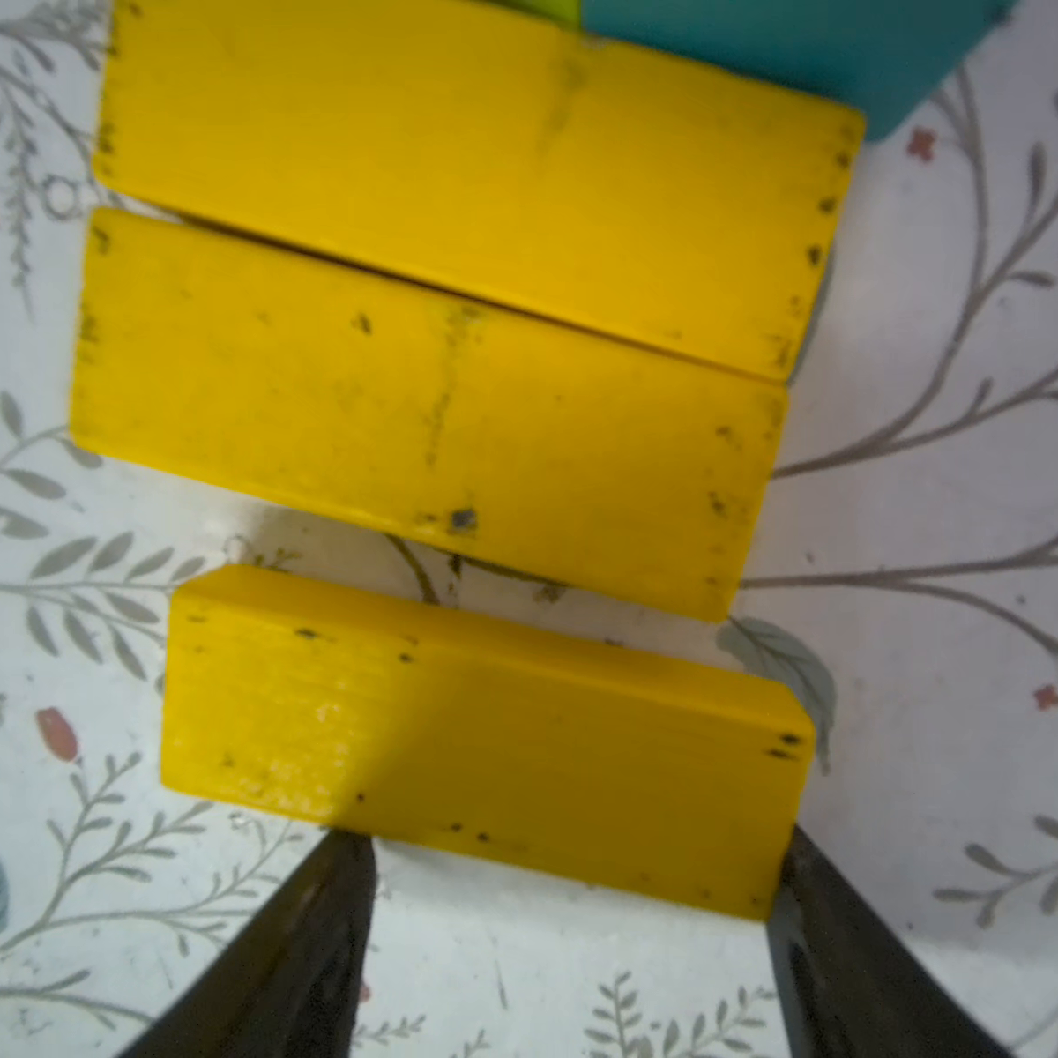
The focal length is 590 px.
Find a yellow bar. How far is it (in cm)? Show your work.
Pixel: (406, 721)
Edge pixels: (168, 668), (796, 806)
Apparent span = √((796 − 168)² + (806 − 668)²) = 643 px
True span ≈ 8.9 cm
Depth = focal length × true span / apparent span = 590 × 8.9 / 643 = 8.2 cm
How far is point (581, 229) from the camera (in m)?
0.071
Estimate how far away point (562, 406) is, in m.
0.074
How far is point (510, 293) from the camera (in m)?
0.072
